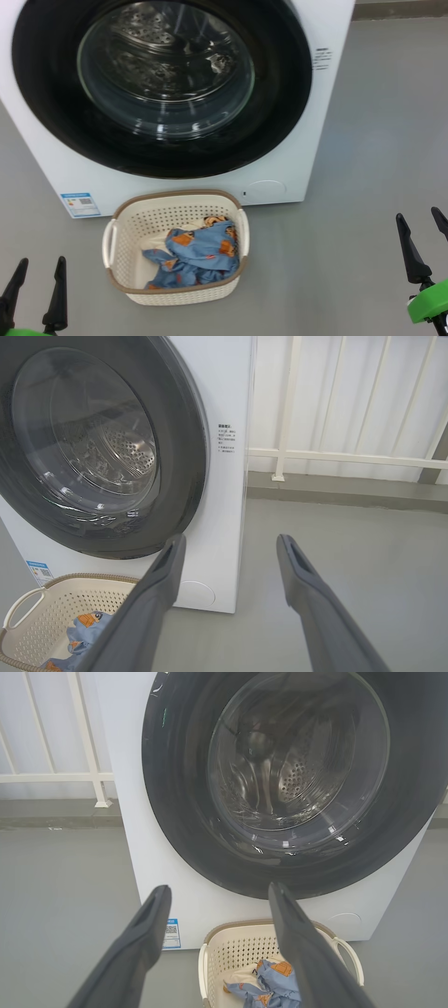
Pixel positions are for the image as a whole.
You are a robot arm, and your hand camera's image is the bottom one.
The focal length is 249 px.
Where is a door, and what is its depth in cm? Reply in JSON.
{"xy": [423, 773], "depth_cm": 37.6}
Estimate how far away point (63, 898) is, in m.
0.779
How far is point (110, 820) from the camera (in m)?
1.166
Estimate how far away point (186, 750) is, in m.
0.357
